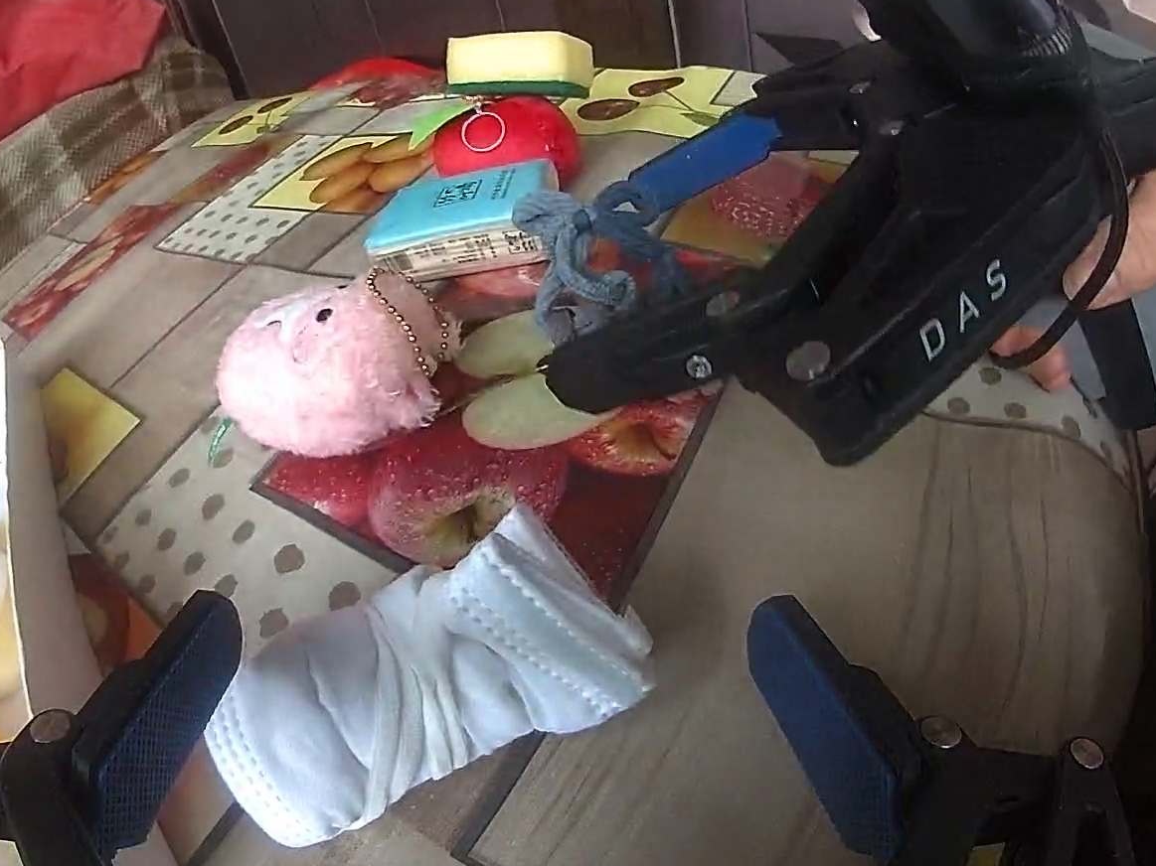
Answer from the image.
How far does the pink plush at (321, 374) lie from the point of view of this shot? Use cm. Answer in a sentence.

Measured from the camera, the pink plush at (321, 374) is 16cm away.

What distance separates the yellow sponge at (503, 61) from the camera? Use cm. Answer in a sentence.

The camera is separated from the yellow sponge at (503, 61) by 24cm.

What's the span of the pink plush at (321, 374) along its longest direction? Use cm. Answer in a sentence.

End to end, the pink plush at (321, 374) spans about 8cm.

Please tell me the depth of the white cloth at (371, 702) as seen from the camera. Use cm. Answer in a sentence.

The camera is separated from the white cloth at (371, 702) by 11cm.

